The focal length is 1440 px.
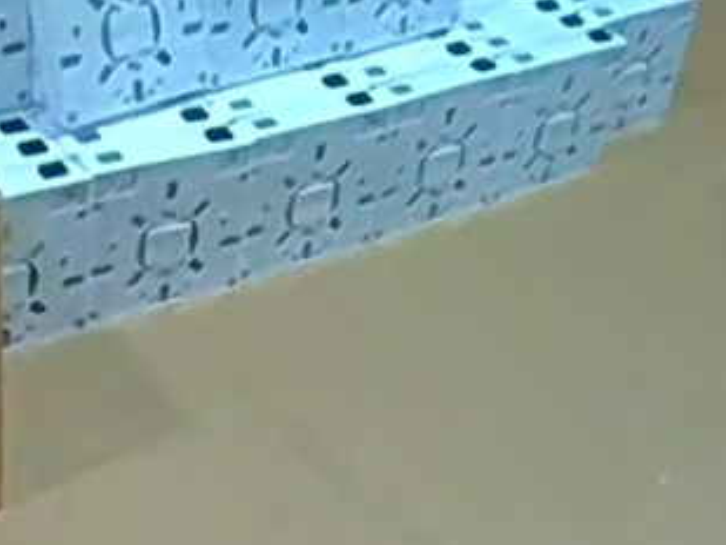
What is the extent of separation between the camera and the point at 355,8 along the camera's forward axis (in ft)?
2.501

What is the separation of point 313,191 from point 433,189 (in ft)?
0.285

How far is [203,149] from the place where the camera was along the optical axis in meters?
0.680

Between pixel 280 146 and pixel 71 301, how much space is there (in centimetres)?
12.8

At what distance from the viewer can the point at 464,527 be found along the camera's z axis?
616 mm

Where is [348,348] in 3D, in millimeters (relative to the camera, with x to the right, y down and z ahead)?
(-7, 37, 692)

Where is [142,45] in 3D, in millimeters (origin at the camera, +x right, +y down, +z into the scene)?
(-105, -108, 683)

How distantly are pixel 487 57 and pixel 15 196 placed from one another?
0.951ft

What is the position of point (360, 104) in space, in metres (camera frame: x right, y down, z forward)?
(-0.001, -0.084, 0.730)

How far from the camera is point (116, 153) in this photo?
66.0cm

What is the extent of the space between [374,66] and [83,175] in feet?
0.628

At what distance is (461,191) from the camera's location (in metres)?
0.819

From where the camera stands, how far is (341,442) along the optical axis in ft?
2.065

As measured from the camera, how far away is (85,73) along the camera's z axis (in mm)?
665

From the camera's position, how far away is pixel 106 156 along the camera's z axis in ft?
2.159

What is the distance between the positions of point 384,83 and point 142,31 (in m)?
0.137

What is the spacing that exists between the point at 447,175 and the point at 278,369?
0.176 metres

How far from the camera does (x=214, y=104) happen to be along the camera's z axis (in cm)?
71.4
